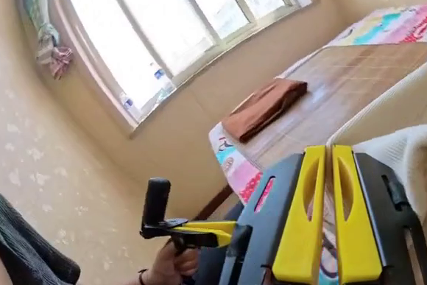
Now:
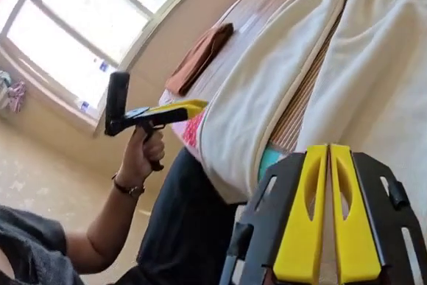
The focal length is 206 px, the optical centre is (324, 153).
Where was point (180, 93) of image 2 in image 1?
[240, 140]
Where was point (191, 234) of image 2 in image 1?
out of view
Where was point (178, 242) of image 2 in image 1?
out of view
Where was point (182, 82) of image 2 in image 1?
[243, 129]
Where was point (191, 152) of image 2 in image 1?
hidden
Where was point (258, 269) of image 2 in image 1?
on the gripper
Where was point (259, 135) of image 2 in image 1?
hidden
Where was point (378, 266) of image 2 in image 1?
on the gripper
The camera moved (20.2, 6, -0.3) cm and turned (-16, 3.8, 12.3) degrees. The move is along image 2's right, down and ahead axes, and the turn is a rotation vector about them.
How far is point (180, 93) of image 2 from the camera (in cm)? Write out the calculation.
In image 1: (240, 140)
Lens distortion: too large to triangulate
Depth by eye ≈ 73.6 cm
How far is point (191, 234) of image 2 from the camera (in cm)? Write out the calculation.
In image 1: out of view, so can't triangulate
Depth by eye ≈ 39.4 cm
